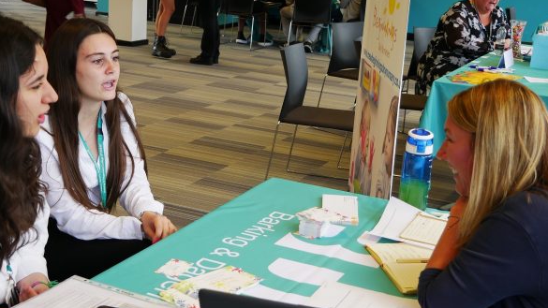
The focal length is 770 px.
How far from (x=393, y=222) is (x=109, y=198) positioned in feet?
3.20

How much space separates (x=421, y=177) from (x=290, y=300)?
1.06 meters

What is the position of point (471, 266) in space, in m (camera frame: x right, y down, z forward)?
(0.38, 0.22, 1.50)

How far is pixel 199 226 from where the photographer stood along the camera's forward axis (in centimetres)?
201

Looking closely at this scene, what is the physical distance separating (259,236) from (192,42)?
8.43 meters

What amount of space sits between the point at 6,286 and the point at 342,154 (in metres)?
3.77

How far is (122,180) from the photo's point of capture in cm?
256

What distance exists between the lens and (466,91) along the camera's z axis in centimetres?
167

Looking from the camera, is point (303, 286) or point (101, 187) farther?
point (101, 187)

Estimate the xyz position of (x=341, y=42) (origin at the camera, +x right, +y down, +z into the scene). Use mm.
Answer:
(502, -831, 5797)

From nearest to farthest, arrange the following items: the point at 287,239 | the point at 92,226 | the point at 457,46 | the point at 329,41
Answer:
the point at 287,239, the point at 92,226, the point at 457,46, the point at 329,41

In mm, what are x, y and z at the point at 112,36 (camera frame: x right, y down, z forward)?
(-532, -389, 2546)

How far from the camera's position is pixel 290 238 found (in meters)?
1.98

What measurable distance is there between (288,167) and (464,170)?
3.36 meters

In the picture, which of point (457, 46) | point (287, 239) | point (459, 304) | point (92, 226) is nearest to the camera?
point (459, 304)

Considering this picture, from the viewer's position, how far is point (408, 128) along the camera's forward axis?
6.24 meters

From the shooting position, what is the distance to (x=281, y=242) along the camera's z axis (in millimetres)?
1944

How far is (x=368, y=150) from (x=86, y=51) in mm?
1516

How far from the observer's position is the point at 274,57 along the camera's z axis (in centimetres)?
954

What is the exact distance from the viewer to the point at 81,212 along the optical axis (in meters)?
2.42

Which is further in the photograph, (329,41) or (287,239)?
(329,41)

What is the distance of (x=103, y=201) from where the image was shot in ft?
8.33

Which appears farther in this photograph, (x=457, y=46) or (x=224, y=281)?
(x=457, y=46)
